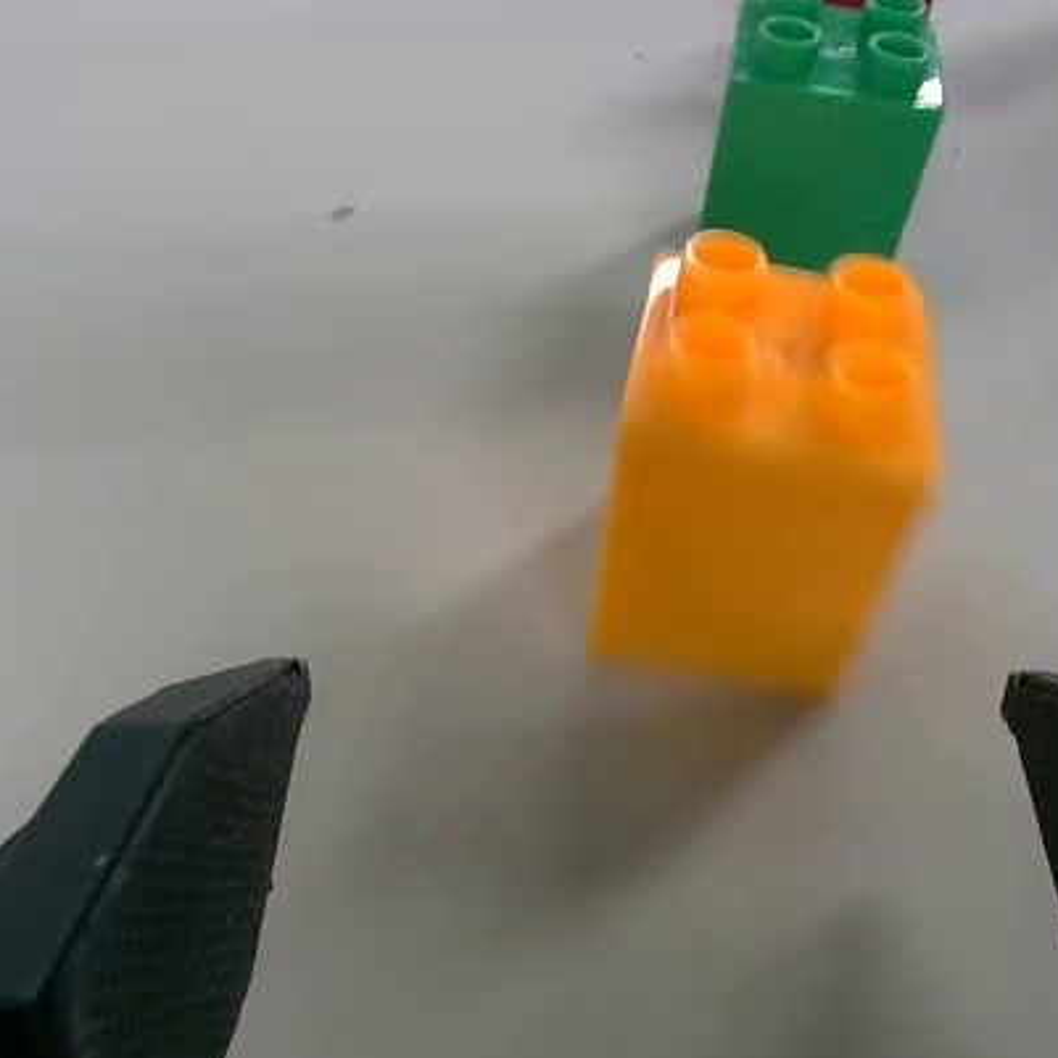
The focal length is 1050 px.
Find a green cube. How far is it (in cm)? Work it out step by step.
Position in the image: (824, 125)
Edge pixels: (720, 108), (933, 147)
Apparent size = sqrt((933 - 720)**2 + (147 - 108)**2) = 217 px
Actual size ~ 3.3 cm
Depth = focal length * actual size / apparent size = 1050 * 3.3 / 217 = 16.0 cm
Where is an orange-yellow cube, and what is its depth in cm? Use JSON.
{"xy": [771, 492], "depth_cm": 10.4}
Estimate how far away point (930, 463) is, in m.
0.101
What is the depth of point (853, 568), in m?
0.110
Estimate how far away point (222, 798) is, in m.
0.077
